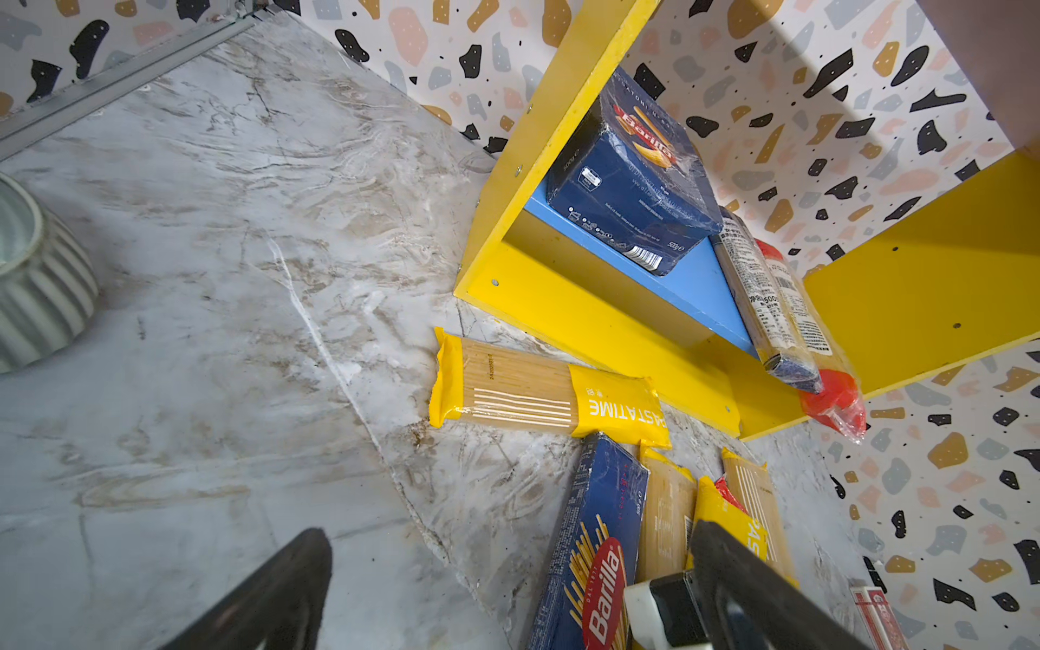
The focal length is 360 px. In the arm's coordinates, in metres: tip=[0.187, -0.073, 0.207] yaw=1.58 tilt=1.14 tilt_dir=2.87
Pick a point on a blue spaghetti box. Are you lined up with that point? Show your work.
Blue spaghetti box: pixel (579, 619)
Where the gripper would land if it went straight down: (346, 589)
Gap right in the image ≈ 0.170 m
Gap up in the image ≈ -0.019 m
Image right, in the arm's axes = (cos(yaw), sin(yaw)) = (cos(1.58), sin(1.58)) = (-0.009, 1.000)
Image up, in the arm's axes = (-sin(yaw), cos(yaw)) = (-1.000, -0.009)
Move = gap right * image right + gap up * image up = 0.170 * (-0.009, 1.000) + (-0.019) * (-1.000, -0.009) = (0.017, 0.170) m
Goal = tip + move = (0.187, -0.073) + (0.017, 0.170) = (0.204, 0.097) m
Distance to move = sqrt(0.017^2 + 0.170^2) = 0.171 m
Lined up (within 0.02 m)? 0.171 >= 0.02, so no
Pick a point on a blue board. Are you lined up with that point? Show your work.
Blue board: pixel (695, 287)
Where the gripper would land if it went straight down: (346, 589)
Gap right in the image ≈ 0.280 m
Gap up in the image ≈ 0.261 m
Image right, in the arm's axes = (cos(yaw), sin(yaw)) = (cos(1.58), sin(1.58)) = (-0.009, 1.000)
Image up, in the arm's axes = (-sin(yaw), cos(yaw)) = (-1.000, -0.009)
Move = gap right * image right + gap up * image up = 0.280 * (-0.009, 1.000) + 0.261 * (-1.000, -0.009) = (-0.264, 0.278) m
Goal = tip + move = (0.187, -0.073) + (-0.264, 0.278) = (-0.077, 0.205) m
Distance to move = sqrt((-0.264)^2 + 0.278^2) = 0.383 m
Lined up (within 0.02 m)? 0.383 >= 0.02, so no
